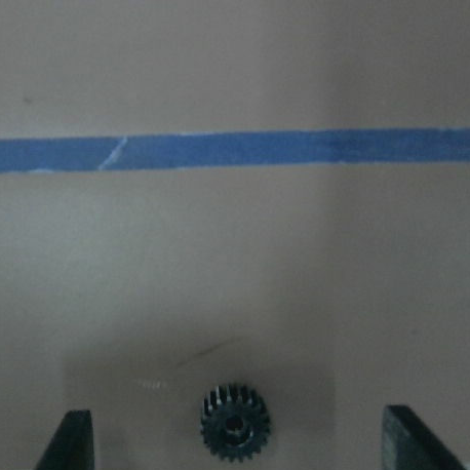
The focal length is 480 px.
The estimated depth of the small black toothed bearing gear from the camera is 15 cm.
